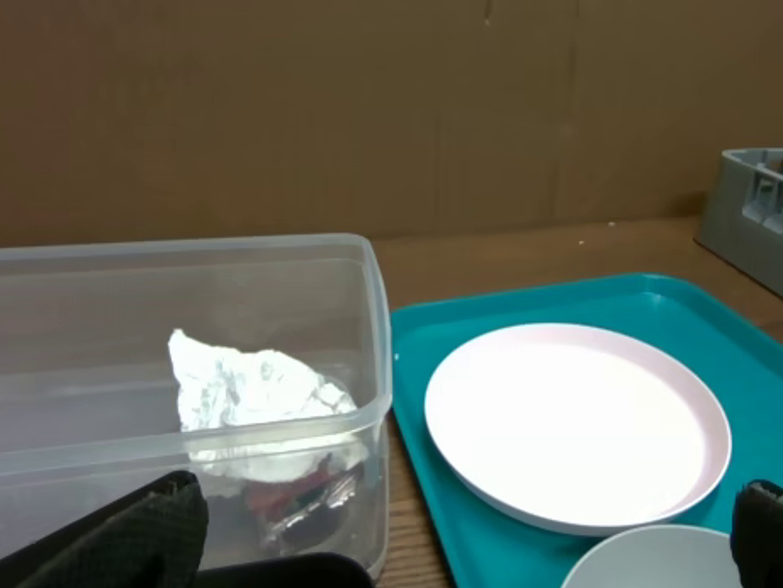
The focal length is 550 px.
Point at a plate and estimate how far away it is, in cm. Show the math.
Position in the image: (578, 424)
Endpoints: (425, 396), (727, 463)
Size in the image = √((727 - 425)² + (463 - 396)²) = 309 px
Actual size ≈ 18.2 cm
Distance = focal length × actual size / size in the image = 550 × 18.2 / 309 = 32.4 cm
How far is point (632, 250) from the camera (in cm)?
61.9
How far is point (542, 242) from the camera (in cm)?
62.7
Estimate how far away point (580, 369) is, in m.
0.405
